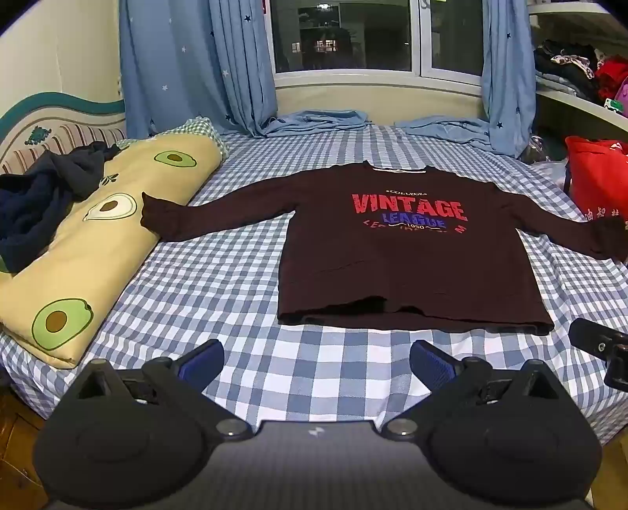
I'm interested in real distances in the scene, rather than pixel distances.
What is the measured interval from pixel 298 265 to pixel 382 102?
1273 mm

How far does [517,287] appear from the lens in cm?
41.9

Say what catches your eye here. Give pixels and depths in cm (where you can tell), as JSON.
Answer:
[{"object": "blue-and-white checked bed sheet", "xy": [220, 274], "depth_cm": 52.9}, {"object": "dark blue garment", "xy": [39, 204]}, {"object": "dark maroon long-sleeved sweatshirt", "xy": [400, 270], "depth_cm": 47.3}, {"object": "avocado-print pillow", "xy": [94, 235], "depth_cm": 48.7}]

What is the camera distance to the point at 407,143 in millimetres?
1116

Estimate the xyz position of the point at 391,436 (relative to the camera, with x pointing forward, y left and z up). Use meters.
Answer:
(0.057, -0.016, -0.037)

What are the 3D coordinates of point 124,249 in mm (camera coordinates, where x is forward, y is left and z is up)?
(516, 406, 47)

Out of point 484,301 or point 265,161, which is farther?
point 265,161

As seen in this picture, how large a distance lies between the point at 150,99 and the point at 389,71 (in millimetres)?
1360

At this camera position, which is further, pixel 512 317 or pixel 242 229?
pixel 242 229

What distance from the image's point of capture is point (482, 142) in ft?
3.633

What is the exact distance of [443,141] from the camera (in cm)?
115.1

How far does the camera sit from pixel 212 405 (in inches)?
2.67

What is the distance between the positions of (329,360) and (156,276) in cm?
39.7

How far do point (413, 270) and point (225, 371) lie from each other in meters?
0.333

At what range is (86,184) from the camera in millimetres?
628

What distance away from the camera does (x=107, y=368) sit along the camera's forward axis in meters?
0.075

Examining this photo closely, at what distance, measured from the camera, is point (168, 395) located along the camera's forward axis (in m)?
0.069

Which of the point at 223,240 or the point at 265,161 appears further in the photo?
the point at 265,161
